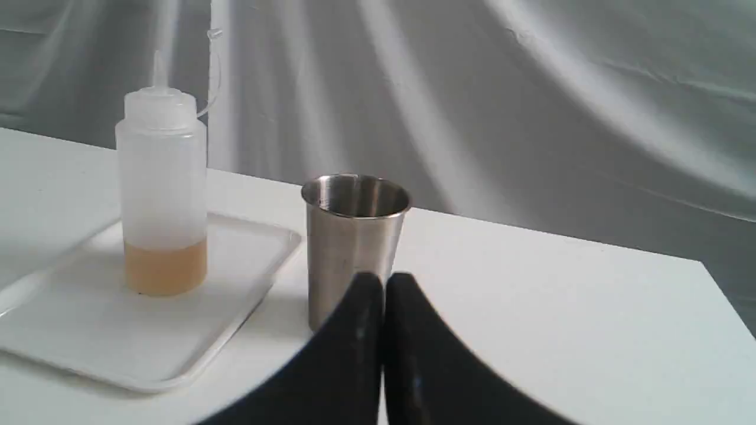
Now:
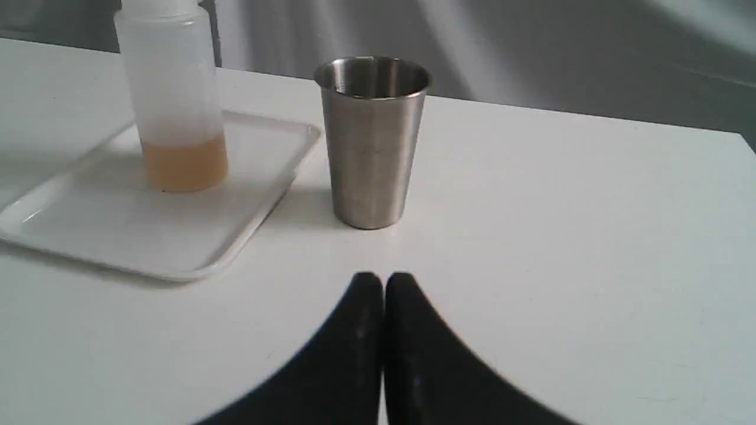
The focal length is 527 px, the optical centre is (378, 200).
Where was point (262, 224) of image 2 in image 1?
[236, 333]
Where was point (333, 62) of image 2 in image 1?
[319, 178]
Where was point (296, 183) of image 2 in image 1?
[273, 290]
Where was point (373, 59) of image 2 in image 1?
[357, 177]
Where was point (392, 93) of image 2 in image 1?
[373, 212]
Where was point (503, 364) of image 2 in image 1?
out of view
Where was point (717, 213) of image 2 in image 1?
[682, 342]
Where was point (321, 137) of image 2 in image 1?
[302, 244]
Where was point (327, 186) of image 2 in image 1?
[304, 296]
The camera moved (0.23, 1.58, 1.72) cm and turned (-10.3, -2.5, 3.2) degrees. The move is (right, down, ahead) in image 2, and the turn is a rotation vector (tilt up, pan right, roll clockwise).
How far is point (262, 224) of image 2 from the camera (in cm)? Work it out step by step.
Match in image 1: (236, 333)
Lens distortion: small
Corrected for the turn = (236, 333) rotated by (10.3, 2.5, -3.2) degrees = (269, 241)
Parallax in y = 241 - 224 = 17 px
Pixels from centre = 241 - 200 = 41 px
Depth = (focal length · move down - pixels from centre · move ahead) / parallax = (527 · 1.58 - 41 · 1.72) / 17 = (832.66 - 70.52) / 17 = 762.14 / 17 = 44.8 cm
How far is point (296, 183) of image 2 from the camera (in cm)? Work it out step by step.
Match in image 1: (273, 290)
Lens distortion: small
Corrected for the turn = (273, 290) rotated by (10.3, 2.5, -3.2) degrees = (301, 199)
Parallax in y = 199 - 183 = 16 px
Pixels from centre = 199 - 200 = -1 px
Depth = (focal length · move down - pixels from centre · move ahead) / parallax = (527 · 1.58 - (-1) · 1.72) / 16 = (832.66 - (-1.72)) / 16 = 834.38 / 16 = 52.1 cm
